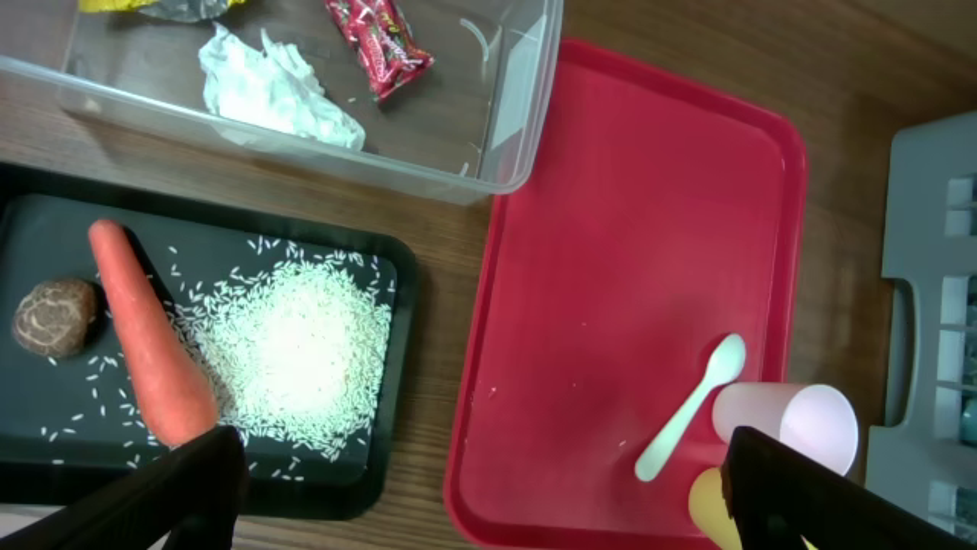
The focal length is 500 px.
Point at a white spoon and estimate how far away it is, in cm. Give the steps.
Pixel: (727, 358)
Endpoints: (644, 481), (743, 339)
Apparent size = √((743 - 644)² + (481 - 339)²) = 173 px
Physical size ≈ 15.4 cm
Depth = focal length × physical size / apparent size = 500 × 15.4 / 173 = 44.5 cm
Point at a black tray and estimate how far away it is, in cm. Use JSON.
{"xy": [52, 203], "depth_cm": 31.2}
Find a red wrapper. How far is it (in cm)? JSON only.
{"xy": [371, 23], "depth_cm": 35.0}
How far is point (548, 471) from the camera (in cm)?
39.3
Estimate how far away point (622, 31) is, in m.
0.443
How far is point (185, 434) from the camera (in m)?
0.295
